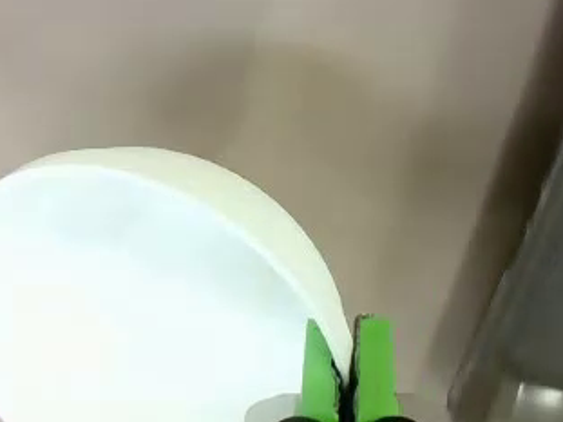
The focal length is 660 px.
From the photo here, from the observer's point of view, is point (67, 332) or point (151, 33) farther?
point (151, 33)

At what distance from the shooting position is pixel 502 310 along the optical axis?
0.777 ft

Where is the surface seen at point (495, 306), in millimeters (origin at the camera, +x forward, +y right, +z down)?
(229, 77, 35)

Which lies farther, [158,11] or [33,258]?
[158,11]

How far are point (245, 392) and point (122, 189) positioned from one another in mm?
68

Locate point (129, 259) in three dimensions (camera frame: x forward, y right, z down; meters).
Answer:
(0.161, -0.038, 0.012)

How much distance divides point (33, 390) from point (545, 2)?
0.195m

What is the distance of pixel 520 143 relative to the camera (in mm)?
219

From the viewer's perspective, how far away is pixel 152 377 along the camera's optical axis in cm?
17.8

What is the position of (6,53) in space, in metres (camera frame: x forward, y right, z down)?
(0.228, -0.104, -0.058)

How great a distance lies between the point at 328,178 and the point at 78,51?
0.332 ft

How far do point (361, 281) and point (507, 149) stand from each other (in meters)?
0.078

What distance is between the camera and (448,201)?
234mm

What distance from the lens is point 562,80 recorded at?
20.5 cm

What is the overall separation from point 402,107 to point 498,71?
35 millimetres

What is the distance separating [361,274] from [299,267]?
0.420 ft

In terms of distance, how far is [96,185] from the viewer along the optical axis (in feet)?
0.478

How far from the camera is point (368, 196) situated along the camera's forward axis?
0.237 metres

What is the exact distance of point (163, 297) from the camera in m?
0.167

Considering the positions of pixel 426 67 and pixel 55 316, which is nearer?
pixel 55 316

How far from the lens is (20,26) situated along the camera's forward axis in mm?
221
